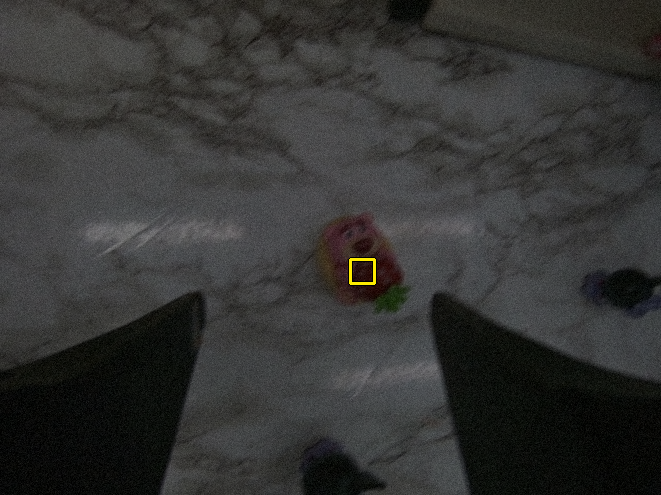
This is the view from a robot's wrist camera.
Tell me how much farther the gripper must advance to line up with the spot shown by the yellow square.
0.071 m

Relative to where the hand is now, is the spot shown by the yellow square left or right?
right

